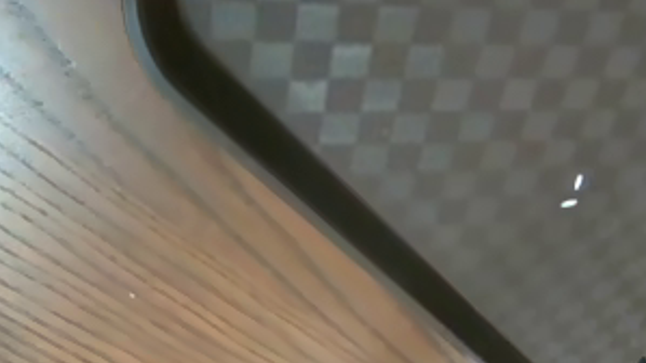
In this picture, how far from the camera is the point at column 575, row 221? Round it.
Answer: 0.29 m from the camera.
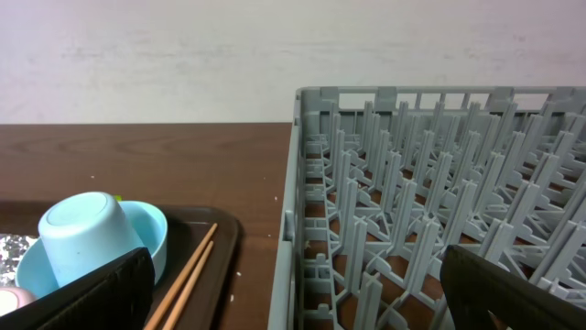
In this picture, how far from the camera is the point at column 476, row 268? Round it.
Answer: 0.08 m from the camera.
